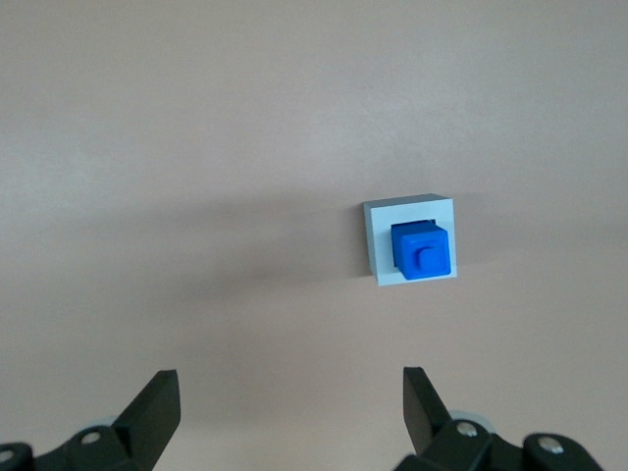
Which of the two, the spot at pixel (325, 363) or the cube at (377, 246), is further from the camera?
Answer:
The spot at pixel (325, 363) sits farther back.
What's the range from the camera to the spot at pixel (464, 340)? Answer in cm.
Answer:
The depth is 52.9 cm.
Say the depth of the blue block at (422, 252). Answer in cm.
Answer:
Estimated at 36.0 cm.
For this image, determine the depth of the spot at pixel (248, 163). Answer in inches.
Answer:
I'd say 19.2 in.
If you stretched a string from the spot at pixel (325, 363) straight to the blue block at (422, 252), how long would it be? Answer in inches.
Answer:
approx 10.2 in
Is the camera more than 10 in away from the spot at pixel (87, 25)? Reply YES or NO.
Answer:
YES
